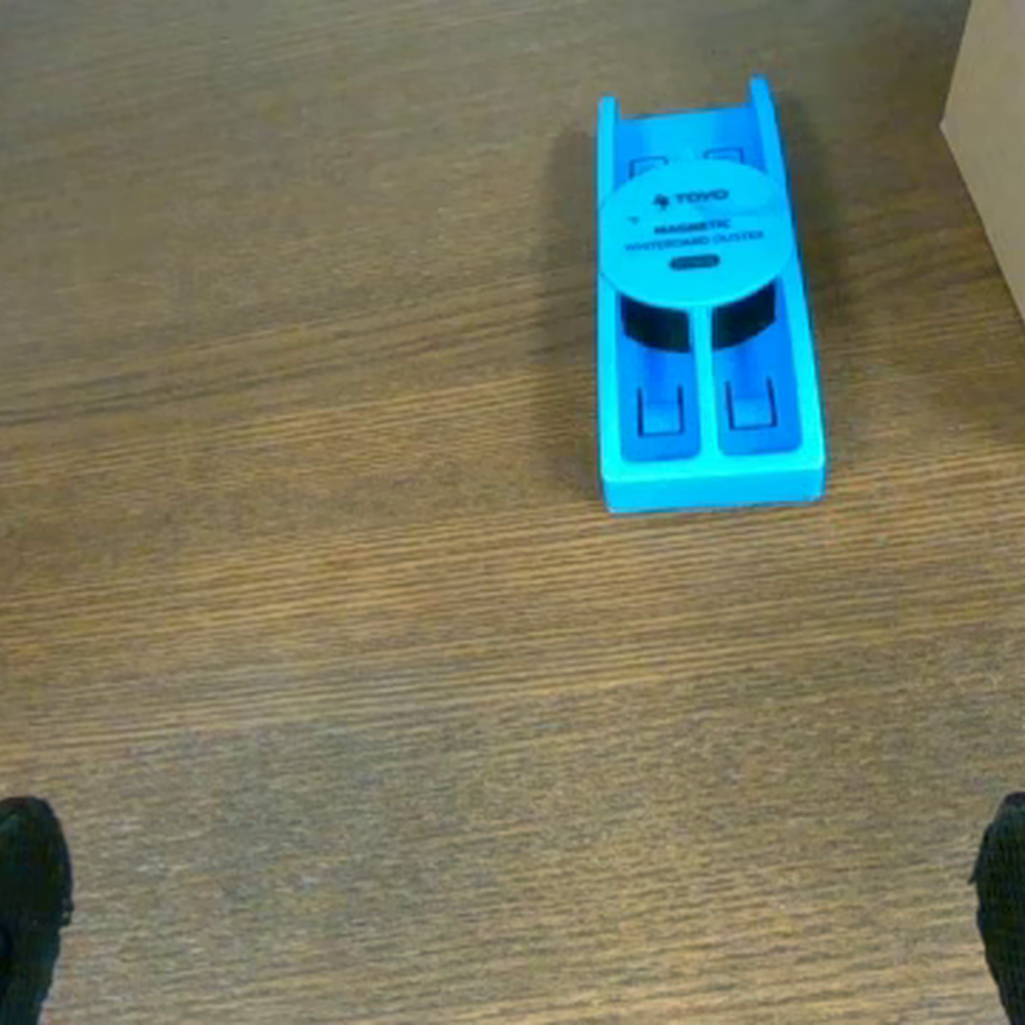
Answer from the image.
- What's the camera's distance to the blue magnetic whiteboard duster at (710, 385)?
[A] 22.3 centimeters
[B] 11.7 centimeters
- A
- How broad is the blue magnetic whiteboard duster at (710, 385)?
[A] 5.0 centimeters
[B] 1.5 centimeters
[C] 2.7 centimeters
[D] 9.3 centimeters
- A
